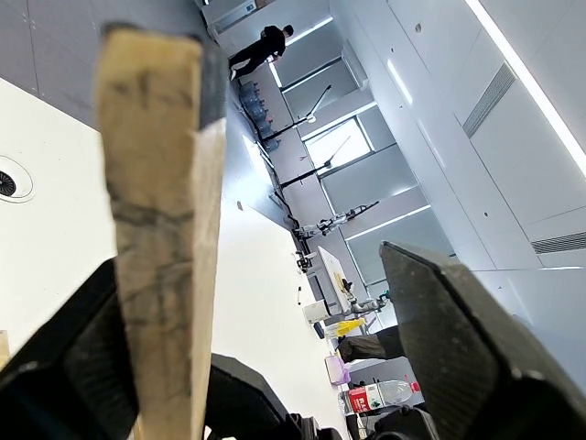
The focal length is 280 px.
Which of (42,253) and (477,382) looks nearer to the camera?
(477,382)

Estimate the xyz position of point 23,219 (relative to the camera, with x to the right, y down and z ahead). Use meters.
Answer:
(-0.278, -0.015, 0.285)

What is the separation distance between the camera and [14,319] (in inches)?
9.59

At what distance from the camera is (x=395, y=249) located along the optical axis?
0.269ft

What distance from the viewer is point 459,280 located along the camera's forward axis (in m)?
0.07

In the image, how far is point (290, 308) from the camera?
991 millimetres

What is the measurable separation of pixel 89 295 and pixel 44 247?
31.5 cm

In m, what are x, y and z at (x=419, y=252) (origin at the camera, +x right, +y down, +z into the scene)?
(0.035, 0.005, 0.076)

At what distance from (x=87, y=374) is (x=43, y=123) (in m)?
0.43

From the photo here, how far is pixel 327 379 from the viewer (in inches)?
40.88

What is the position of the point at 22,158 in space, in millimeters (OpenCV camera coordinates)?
(-301, -85, 306)

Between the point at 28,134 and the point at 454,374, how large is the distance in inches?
18.07

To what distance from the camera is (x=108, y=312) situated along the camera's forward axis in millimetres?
66

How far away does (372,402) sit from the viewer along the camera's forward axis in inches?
39.86

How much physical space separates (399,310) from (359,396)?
1142 millimetres

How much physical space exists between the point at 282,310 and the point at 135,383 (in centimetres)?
86.6

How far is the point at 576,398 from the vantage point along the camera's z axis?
54 millimetres

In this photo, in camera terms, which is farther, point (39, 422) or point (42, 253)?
point (42, 253)

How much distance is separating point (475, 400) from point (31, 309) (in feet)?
1.15

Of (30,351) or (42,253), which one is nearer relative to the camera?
(30,351)

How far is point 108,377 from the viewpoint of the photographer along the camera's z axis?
0.221 feet
